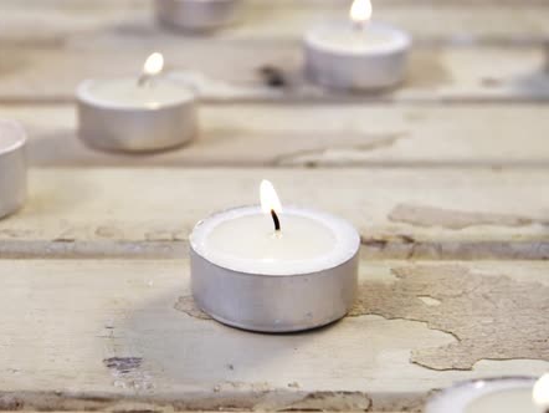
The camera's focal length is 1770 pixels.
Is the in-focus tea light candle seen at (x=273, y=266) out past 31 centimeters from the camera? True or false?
True
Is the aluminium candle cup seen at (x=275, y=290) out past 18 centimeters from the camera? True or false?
True
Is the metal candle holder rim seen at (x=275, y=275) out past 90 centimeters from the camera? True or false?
False
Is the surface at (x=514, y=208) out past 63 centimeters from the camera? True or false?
False
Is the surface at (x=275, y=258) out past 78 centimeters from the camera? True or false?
False
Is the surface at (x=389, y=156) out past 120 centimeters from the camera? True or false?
False
